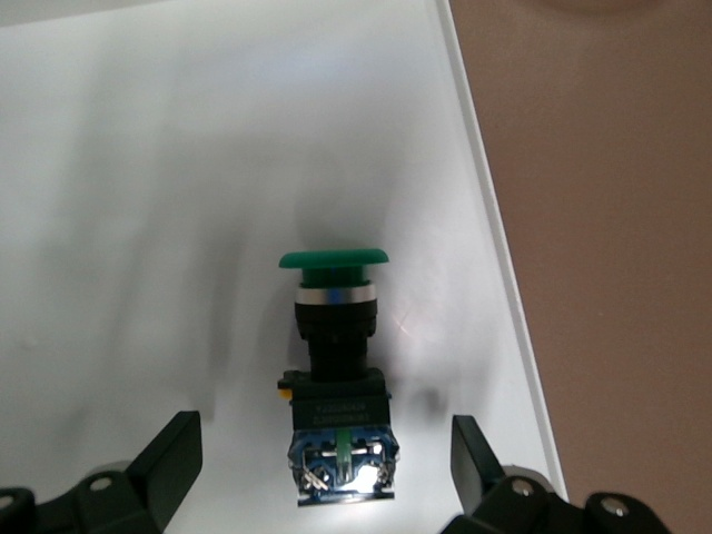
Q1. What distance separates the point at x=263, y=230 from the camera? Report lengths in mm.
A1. Approximately 174 mm.

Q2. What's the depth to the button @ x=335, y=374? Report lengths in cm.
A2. I'd say 15 cm.

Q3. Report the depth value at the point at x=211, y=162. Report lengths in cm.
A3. Approximately 18 cm.

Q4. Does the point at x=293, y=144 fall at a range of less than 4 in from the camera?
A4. no

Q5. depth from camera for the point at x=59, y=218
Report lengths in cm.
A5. The depth is 17 cm.

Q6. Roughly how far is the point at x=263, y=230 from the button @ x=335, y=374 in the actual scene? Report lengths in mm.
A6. About 65 mm.

